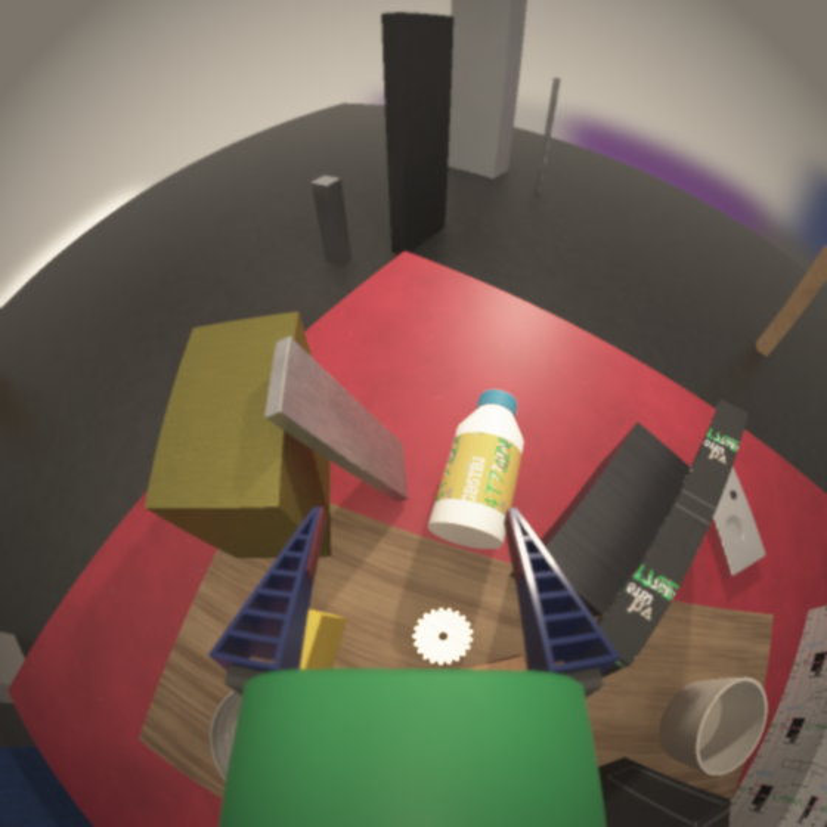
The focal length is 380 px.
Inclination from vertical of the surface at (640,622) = 71 degrees
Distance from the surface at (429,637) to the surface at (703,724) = 235 mm
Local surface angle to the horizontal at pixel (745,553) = 0 degrees
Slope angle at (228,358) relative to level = 0 degrees
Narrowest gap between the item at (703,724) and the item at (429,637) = 162 mm
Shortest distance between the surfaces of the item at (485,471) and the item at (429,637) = 46 mm
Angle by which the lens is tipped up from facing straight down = 32 degrees
